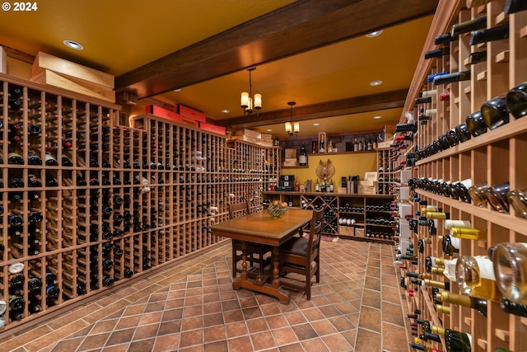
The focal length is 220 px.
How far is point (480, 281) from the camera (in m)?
0.555
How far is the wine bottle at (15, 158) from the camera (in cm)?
207.6
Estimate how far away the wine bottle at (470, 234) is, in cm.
67.8
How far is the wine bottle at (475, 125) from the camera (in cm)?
66.0
